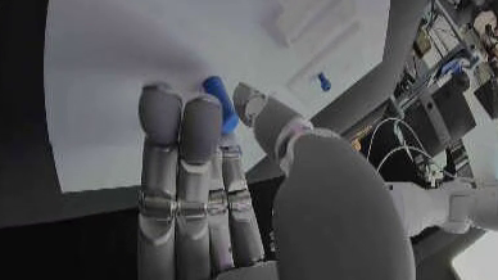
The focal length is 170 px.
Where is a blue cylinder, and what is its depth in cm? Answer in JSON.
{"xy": [214, 86], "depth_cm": 12.8}
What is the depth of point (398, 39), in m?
0.235
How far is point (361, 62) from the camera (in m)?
0.247
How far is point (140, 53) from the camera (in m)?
0.089
